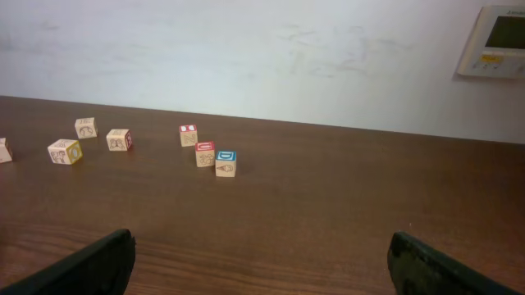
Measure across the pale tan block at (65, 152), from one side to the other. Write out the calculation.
Actual size ≈ 4.0 cm
Edges: (65, 139), (65, 164)
Size in the image = 164 - 139 = 25 px
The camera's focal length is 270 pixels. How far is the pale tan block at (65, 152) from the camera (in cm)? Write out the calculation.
Distance = focal length × actual size / size in the image = 270 × 4.0 / 25 = 43.2 cm
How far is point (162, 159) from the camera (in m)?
0.461
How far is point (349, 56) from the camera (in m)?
0.550
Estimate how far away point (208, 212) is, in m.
0.354
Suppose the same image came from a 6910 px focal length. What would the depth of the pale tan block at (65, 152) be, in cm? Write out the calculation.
Distance = focal length × actual size / size in the image = 6910 × 4.0 / 25 = 1105.6 cm
